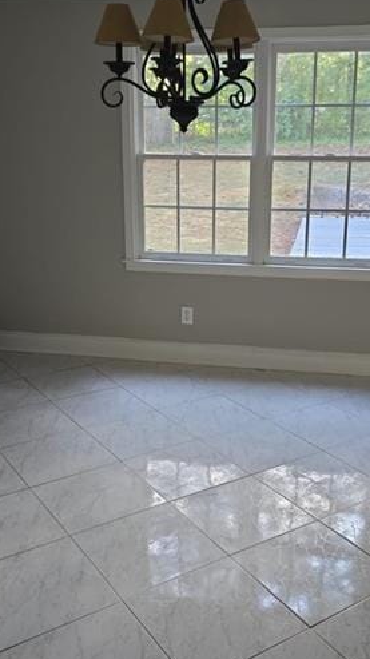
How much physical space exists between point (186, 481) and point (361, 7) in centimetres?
286

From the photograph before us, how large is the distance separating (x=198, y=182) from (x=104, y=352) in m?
1.37

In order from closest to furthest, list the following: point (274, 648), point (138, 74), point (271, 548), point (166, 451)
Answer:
point (274, 648) < point (271, 548) < point (166, 451) < point (138, 74)

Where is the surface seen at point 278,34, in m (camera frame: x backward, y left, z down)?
(-3.78, -0.56, -1.77)

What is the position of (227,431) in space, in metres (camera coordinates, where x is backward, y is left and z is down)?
(-3.48, -0.23, 0.55)

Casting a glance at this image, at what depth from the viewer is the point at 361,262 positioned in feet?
13.4

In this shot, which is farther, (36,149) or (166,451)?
(36,149)

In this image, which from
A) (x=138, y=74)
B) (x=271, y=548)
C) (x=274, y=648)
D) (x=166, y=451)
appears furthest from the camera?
(x=138, y=74)

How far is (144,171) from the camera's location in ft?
13.9

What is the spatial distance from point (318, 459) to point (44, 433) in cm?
145

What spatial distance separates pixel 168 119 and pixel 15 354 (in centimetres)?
198

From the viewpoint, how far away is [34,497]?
2.84 metres

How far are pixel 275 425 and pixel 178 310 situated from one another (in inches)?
48.4

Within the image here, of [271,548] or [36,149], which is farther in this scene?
[36,149]

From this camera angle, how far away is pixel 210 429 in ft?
11.5

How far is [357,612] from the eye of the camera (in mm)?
2122

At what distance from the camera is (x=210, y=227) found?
426 centimetres

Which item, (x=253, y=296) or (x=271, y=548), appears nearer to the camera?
(x=271, y=548)

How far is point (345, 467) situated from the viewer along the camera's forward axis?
3.08 metres

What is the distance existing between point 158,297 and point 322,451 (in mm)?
1697

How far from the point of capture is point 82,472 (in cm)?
304

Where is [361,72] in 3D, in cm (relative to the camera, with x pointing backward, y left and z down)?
(-382, -107, -156)

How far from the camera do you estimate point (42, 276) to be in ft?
14.9
